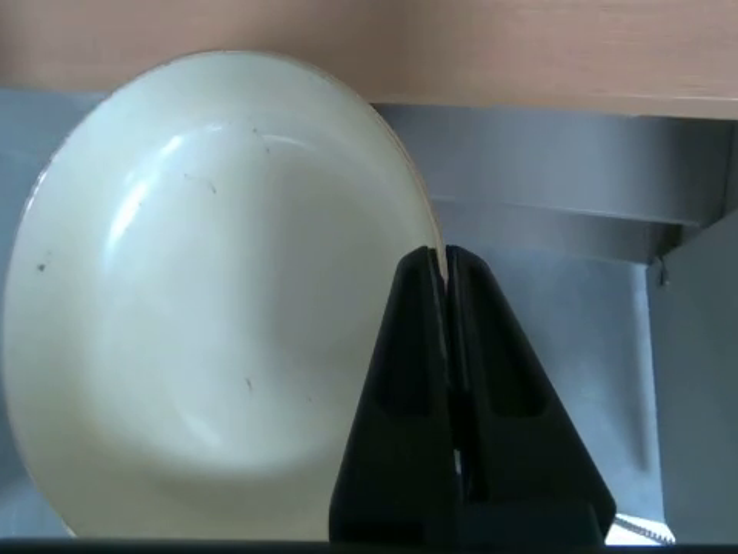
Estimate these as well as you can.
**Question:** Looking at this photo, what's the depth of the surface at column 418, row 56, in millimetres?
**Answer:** 225 millimetres

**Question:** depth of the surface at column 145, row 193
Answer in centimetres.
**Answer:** 18.8 centimetres

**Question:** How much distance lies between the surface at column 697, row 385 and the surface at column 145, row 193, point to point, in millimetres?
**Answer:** 581 millimetres

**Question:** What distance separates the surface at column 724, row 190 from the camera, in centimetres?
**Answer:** 49.3 centimetres

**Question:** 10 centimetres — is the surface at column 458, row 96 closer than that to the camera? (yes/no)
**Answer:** No

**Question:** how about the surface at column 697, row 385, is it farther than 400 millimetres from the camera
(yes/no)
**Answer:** Yes

